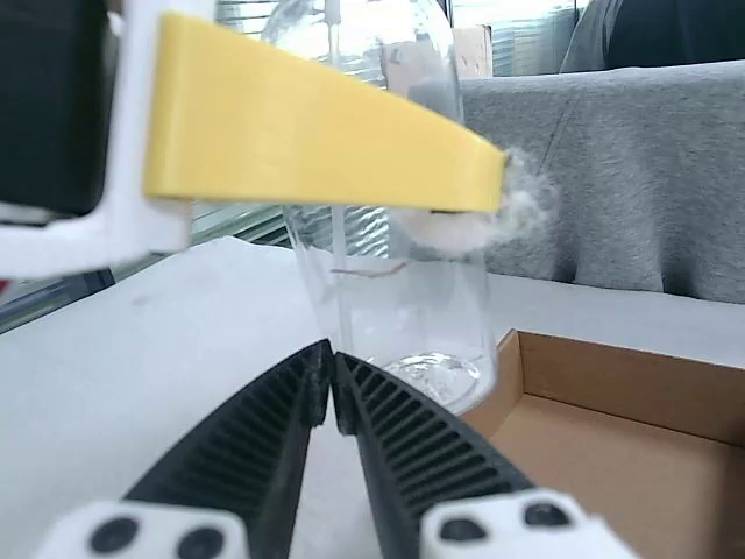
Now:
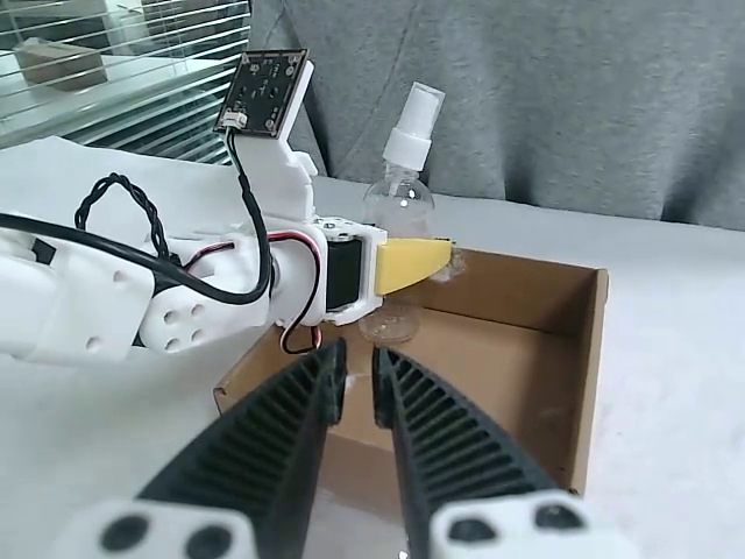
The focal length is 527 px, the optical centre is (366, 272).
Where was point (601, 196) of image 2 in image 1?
out of view
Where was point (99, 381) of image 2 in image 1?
hidden
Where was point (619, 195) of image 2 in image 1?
out of view
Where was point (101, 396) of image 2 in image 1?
hidden
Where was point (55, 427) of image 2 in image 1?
hidden
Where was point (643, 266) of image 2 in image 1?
out of view
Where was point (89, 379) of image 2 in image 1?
hidden
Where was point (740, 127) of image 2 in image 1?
out of view
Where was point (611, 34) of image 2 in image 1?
out of view
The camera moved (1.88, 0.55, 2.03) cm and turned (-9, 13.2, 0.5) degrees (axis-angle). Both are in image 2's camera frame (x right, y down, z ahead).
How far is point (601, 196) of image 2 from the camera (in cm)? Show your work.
Same point in image 1: out of view, so can't triangulate
Estimated depth ≈ 43.7 cm
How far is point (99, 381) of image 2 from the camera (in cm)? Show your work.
Same point in image 1: hidden, so can't triangulate
Estimated depth ≈ 32.2 cm
